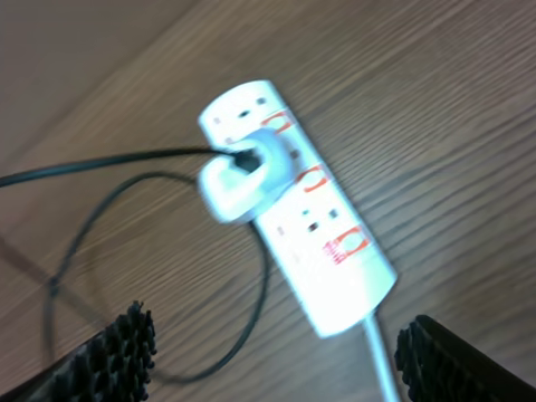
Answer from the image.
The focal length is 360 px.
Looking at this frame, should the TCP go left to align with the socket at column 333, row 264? no
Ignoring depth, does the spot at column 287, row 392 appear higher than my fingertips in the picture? no
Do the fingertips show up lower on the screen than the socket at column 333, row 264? yes
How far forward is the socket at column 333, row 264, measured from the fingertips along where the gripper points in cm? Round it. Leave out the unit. 15
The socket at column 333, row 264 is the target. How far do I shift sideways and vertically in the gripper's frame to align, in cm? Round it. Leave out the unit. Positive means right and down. [3, 8]
